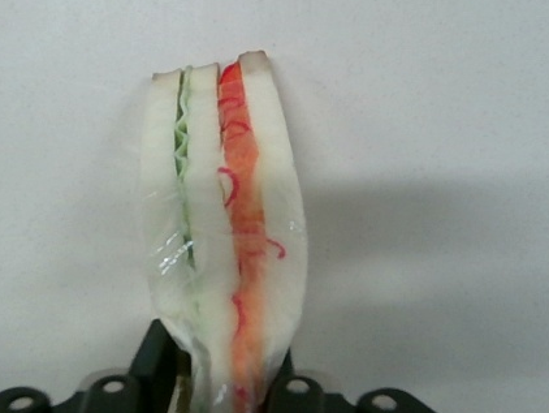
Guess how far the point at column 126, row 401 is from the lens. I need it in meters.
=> 0.113 m
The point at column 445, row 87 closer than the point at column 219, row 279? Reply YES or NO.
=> NO
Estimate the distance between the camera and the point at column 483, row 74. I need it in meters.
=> 0.205 m
